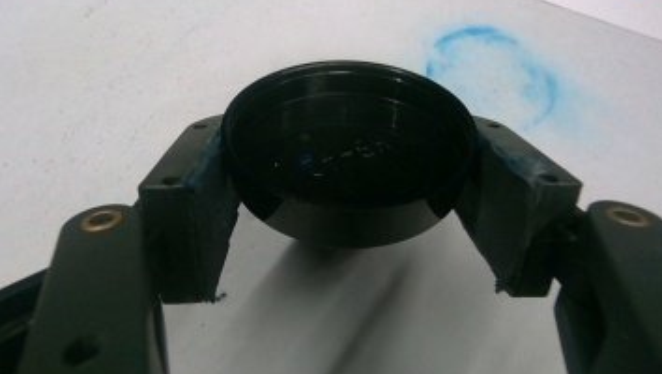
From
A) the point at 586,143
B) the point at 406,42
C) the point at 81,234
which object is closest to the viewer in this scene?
the point at 81,234

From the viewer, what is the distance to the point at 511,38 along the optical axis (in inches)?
6.10

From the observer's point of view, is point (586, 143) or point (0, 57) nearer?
point (586, 143)

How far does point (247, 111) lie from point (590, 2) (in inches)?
5.99

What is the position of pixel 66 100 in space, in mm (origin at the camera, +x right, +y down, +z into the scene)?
(-102, -34, 152)

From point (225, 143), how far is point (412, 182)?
0.04m

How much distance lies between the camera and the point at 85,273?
55 mm

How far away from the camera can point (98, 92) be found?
6.03 inches

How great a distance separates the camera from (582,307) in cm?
6.2

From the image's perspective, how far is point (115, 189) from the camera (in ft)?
0.45

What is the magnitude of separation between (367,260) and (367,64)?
0.190 feet

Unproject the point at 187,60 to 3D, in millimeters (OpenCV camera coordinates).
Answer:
(-57, -50, 157)

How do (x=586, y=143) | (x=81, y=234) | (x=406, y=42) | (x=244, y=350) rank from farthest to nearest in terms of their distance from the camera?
1. (x=406, y=42)
2. (x=586, y=143)
3. (x=244, y=350)
4. (x=81, y=234)

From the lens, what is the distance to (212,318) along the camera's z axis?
11.8 cm

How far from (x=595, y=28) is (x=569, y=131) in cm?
5.0

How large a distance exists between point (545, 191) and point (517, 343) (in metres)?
0.07

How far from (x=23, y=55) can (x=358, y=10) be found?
5.53 inches

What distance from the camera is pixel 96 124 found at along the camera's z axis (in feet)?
0.48

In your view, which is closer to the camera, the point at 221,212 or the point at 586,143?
the point at 221,212

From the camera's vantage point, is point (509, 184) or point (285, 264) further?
point (285, 264)

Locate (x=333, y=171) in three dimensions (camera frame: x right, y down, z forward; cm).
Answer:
(0.1, -0.4, 9.0)

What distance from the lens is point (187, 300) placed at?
0.232 feet

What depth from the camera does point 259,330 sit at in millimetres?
116
